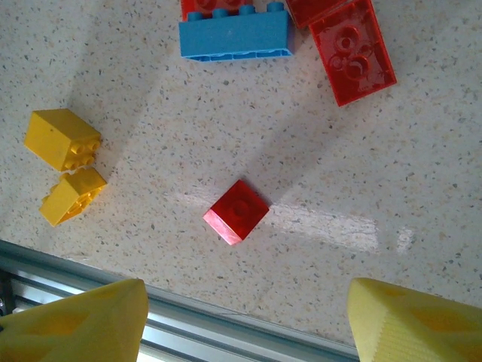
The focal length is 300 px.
> 80 millimetres of clearance, enough for the small red brick at (236,212)? (Y/N)
Y
> Between the blue brick at (236,34) and the small red brick at (236,212), which is at greater depth?
the small red brick
> how far between the small red brick at (236,212) and the blue brick at (236,34)
Answer in millimeters.
112 millimetres
